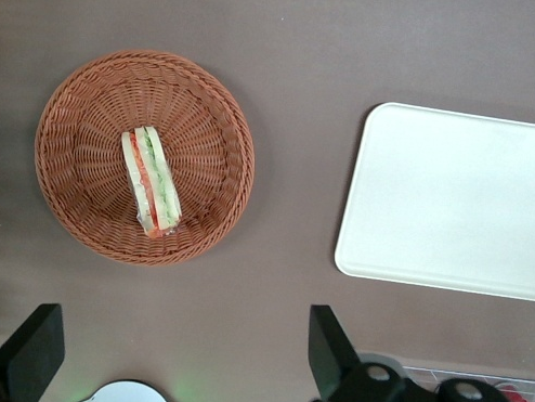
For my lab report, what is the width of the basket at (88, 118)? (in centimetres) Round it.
About 29 cm.
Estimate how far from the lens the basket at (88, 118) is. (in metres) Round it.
The camera is 0.59 m from the basket at (88, 118).
